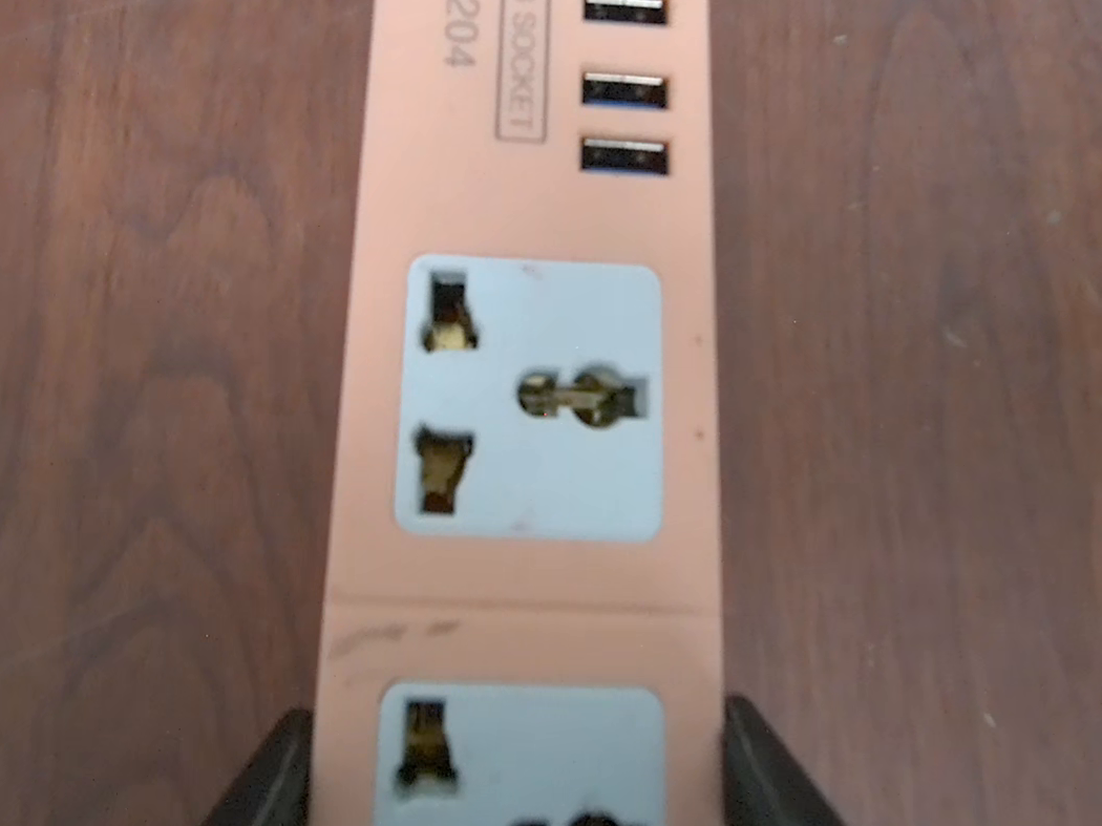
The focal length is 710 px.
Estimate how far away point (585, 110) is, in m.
0.104
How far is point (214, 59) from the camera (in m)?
0.128
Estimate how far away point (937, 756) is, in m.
0.112
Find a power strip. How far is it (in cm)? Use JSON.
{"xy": [517, 767], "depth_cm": 8.6}
